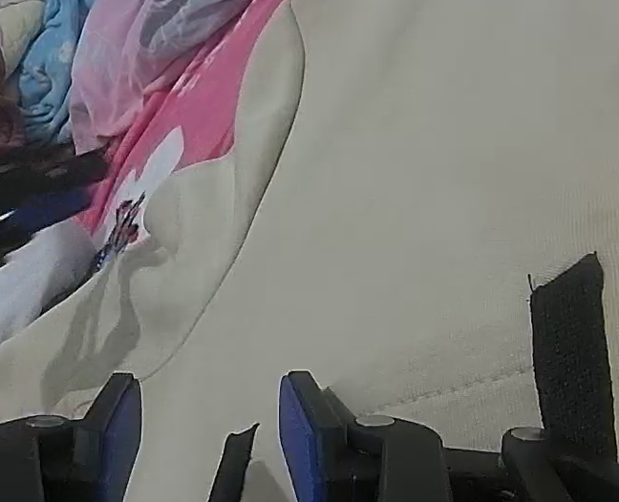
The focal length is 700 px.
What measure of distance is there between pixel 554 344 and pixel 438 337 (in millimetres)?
32

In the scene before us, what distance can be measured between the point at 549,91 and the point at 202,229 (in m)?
0.17

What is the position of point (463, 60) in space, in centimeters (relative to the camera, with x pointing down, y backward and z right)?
(-5.3, -19.6, 4.5)

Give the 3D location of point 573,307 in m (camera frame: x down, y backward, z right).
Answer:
(0.010, -0.115, 0.044)

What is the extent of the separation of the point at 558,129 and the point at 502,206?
0.02m

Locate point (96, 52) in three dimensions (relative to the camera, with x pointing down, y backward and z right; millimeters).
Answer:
(-266, -902, -280)

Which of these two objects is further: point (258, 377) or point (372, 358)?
point (258, 377)

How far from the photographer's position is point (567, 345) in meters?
0.11

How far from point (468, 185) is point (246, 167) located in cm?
14.6

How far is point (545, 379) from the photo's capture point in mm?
112

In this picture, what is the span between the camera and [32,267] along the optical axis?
566 millimetres

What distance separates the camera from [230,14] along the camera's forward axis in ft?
2.10

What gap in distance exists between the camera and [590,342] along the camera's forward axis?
10.8cm

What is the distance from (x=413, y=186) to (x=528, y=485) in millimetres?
107

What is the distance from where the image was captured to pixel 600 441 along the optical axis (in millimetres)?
96

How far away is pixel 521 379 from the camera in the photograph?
0.12 m

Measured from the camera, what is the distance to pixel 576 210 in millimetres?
125

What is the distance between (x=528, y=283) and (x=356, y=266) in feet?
0.20

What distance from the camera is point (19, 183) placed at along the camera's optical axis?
32.4 cm
